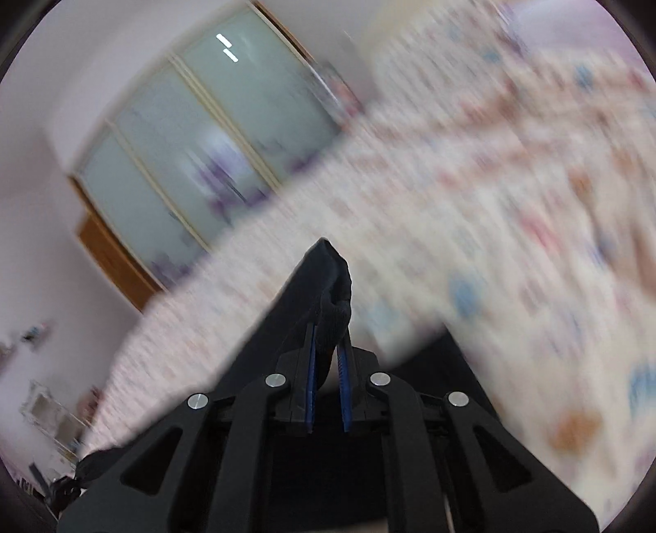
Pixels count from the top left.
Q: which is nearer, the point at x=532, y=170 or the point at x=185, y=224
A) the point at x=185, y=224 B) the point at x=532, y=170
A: B) the point at x=532, y=170
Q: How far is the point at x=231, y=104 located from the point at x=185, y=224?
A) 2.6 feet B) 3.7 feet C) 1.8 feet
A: B) 3.7 feet
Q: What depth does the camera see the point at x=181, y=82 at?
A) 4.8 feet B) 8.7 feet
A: A) 4.8 feet
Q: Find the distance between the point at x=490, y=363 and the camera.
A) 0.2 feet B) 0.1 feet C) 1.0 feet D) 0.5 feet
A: D) 0.5 feet
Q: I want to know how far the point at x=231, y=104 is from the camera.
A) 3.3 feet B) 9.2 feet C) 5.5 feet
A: C) 5.5 feet
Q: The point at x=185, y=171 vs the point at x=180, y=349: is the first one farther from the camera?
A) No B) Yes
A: B) Yes
